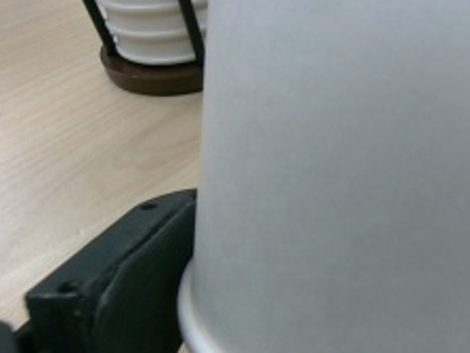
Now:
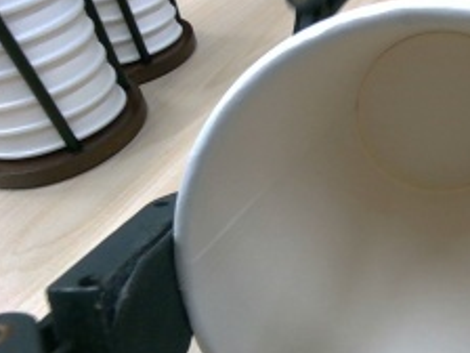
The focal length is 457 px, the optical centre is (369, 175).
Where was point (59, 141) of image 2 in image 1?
[191, 54]
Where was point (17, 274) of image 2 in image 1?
[134, 170]
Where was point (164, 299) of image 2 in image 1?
on the gripper
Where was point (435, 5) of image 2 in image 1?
moved
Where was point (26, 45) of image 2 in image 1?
out of view
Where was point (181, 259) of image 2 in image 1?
moved
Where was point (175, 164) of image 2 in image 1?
hidden
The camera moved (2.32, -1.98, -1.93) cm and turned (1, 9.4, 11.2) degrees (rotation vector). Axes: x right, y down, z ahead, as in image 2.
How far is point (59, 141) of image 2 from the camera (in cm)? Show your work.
Match in image 1: (191, 54)
Lens distortion: small
Without the rotation = (191, 54) rotated by (-1, -9.4, -11.2) degrees = (77, 100)
Parallax in y = 100 - 141 = -41 px
Pixels from centre = 100 - 175 = -75 px
Depth = (focal length * move down - pixels from centre * move ahead) / parallax = (457 * (-1.98) - (-75) * (-1.93)) / (-41) = (-904.86 - 144.75) / (-41) = -1049.61 / (-41) = 25.6 cm
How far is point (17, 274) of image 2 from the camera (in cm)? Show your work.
Match in image 1: (134, 170)
Lens distortion: small
Without the rotation = (134, 170) rotated by (-1, -9.4, -11.2) degrees = (35, 236)
Parallax in y = 236 - 274 = -38 px
Pixels from centre = 236 - 175 = 61 px
Depth = (focal length * move down - pixels from centre * move ahead) / parallax = (457 * (-1.98) - 61 * (-1.93)) / (-38) = (-904.86 - (-117.73)) / (-38) = -787.13 / (-38) = 20.7 cm
